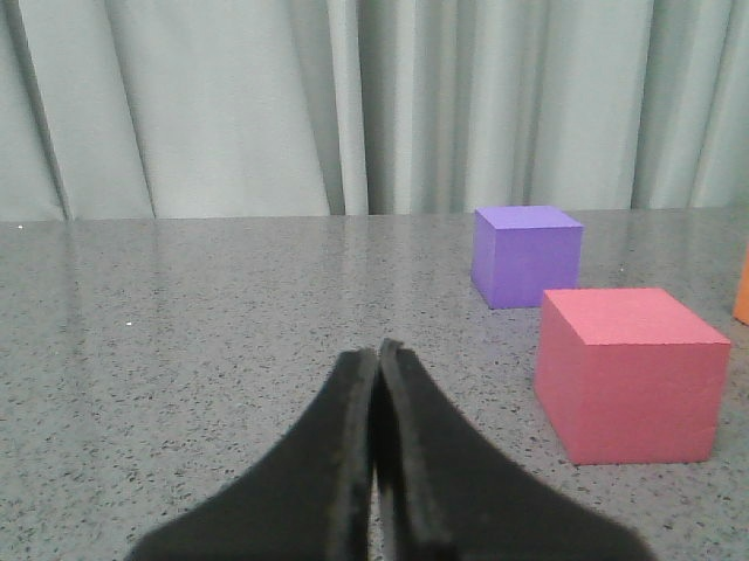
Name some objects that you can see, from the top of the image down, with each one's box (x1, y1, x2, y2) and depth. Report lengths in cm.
- purple block: [472, 206, 584, 309], 39.4 cm
- red block: [535, 289, 730, 464], 23.7 cm

